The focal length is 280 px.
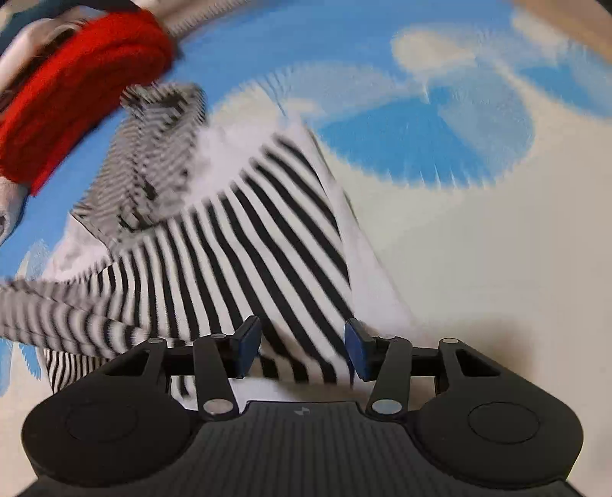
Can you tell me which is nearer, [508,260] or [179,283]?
[508,260]

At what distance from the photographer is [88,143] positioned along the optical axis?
0.519 m

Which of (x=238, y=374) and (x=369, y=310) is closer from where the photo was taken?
(x=238, y=374)

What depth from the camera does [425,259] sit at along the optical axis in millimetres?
178

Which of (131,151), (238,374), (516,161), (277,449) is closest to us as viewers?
(277,449)

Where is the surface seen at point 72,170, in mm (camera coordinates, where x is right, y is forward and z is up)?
(-542, 481, 197)

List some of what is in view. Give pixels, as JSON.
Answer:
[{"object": "red cushion", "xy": [77, 84]}]

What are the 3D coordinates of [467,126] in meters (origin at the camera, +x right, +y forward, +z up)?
(0.156, 0.221, 0.123)

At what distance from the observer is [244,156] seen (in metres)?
0.280

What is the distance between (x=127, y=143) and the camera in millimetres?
390

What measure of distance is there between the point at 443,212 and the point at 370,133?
109 millimetres

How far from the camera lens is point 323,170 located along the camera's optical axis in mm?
241

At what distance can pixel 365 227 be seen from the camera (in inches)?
7.95

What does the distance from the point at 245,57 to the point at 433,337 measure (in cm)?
54.1

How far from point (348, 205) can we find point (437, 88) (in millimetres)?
195

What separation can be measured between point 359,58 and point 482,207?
28.8 cm

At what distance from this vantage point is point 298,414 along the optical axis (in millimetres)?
54

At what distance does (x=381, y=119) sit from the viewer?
0.254m
